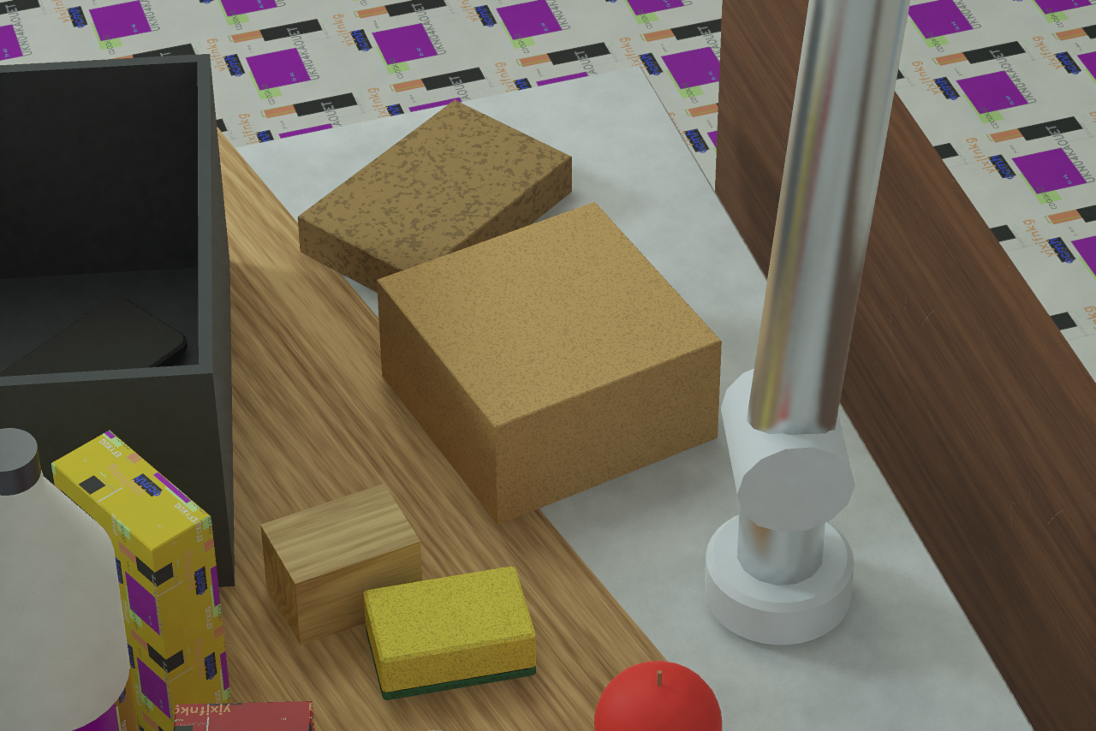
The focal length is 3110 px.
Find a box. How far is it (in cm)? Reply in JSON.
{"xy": [549, 360], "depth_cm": 186.7}
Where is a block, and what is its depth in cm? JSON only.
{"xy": [337, 560], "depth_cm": 178.6}
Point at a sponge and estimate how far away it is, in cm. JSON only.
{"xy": [449, 632], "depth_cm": 176.6}
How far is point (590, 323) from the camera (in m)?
1.89
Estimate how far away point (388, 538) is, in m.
1.80
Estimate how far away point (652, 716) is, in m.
1.68
